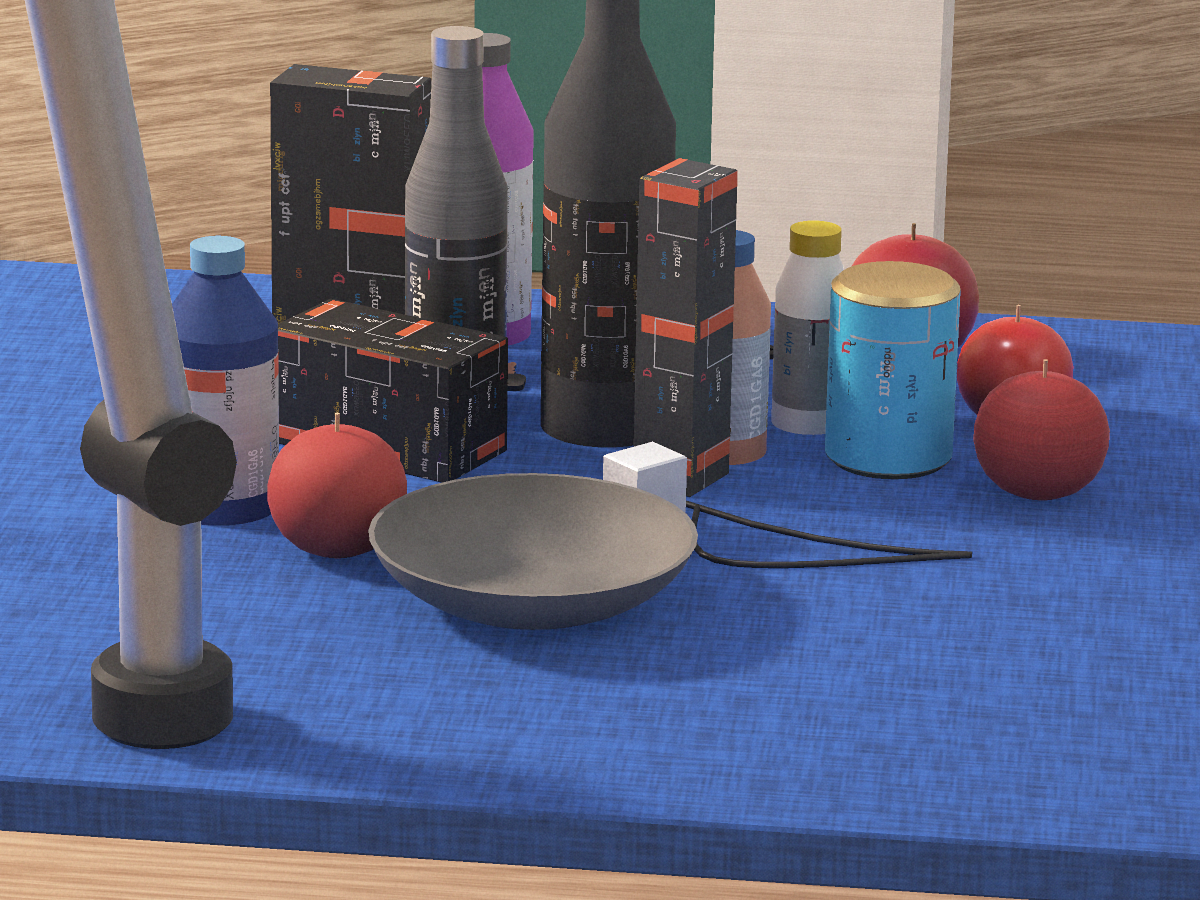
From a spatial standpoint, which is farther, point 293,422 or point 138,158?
point 293,422

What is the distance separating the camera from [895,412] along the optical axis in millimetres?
2634

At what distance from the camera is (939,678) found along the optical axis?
2.388 metres

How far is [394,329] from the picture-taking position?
2.666 meters

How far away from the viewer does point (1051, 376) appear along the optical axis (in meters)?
2.611

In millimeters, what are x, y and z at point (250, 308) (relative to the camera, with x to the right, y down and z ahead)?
(-192, -78, 2542)

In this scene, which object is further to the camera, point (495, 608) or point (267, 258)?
point (267, 258)

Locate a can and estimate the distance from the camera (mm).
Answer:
(892,369), 2624 mm

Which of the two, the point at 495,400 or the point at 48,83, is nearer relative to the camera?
the point at 48,83

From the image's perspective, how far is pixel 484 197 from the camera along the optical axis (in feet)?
8.786

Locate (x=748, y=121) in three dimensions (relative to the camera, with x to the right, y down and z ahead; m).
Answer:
(0.149, -0.329, 4.620)

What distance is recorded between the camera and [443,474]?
263.2 cm

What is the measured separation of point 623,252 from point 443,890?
3.931ft

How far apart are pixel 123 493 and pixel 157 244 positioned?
13.0 centimetres

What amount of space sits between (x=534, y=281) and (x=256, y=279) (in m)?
2.219

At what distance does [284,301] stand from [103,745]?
1.845 ft

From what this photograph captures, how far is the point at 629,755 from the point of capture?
2292 mm

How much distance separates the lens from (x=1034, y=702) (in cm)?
236.1
